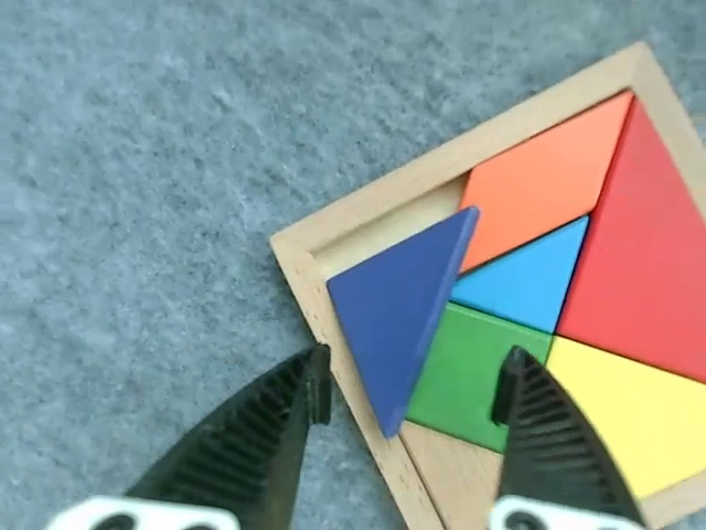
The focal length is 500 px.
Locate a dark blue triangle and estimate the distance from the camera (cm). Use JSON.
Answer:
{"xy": [397, 304], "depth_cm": 13.7}

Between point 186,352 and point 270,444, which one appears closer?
point 270,444

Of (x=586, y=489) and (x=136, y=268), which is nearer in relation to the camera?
(x=586, y=489)

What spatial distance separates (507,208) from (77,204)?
134mm

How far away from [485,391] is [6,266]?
0.16 m

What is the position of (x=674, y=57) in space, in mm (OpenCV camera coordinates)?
(89, -60, 144)

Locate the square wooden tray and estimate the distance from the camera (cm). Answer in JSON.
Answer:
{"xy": [364, 203], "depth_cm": 14.3}

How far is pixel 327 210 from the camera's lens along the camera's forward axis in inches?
5.67

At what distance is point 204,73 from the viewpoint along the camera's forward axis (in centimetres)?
15.7

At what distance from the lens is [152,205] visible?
158 mm

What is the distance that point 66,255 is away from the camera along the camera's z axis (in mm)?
160

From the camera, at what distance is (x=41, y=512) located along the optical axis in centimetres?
15.8

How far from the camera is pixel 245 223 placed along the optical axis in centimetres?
15.5

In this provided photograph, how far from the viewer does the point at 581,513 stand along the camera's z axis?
0.07 m

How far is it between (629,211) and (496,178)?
0.04 m

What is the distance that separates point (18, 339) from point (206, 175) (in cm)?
8.2

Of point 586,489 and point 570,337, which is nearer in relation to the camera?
point 586,489

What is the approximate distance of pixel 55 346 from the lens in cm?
16.0

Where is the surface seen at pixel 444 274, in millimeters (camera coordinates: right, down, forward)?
(21, 2, 134)
